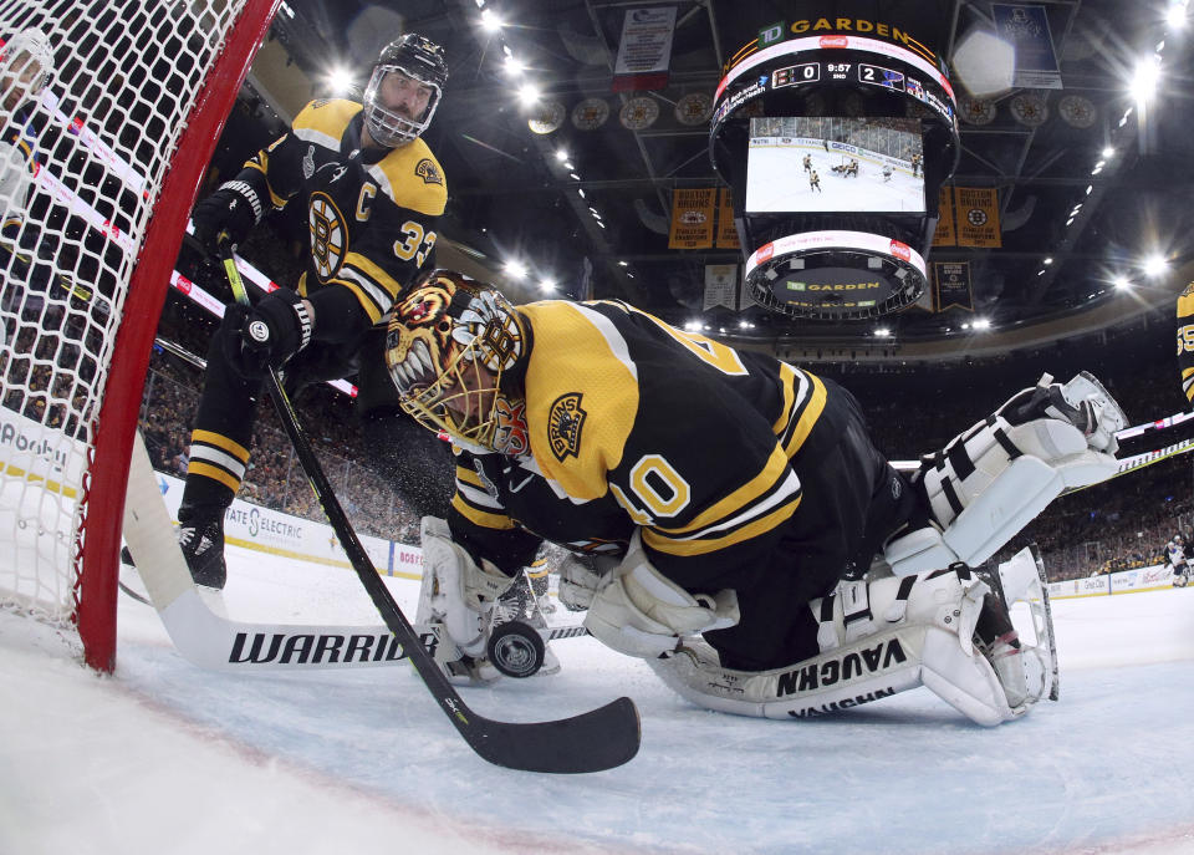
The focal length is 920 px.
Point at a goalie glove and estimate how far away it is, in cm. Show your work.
Position in the image: (653, 609)
Edges: (591, 604), (739, 616)
Apparent size = √((739 - 591)² + (616 - 604)²) = 148 px
True size ≈ 26.6 cm
Depth = focal length × true size / apparent size = 920 × 26.6 / 148 = 165.4 cm
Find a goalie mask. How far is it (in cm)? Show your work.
Position in the image: (459, 361)
Edges: (430, 275), (489, 451)
Apparent size = √((489 - 430)² + (451 - 275)²) = 186 px
True size ≈ 31.3 cm
Depth = focal length × true size / apparent size = 920 × 31.3 / 186 = 154.8 cm
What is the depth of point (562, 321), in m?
1.599
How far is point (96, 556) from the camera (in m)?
1.197
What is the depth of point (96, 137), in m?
1.284
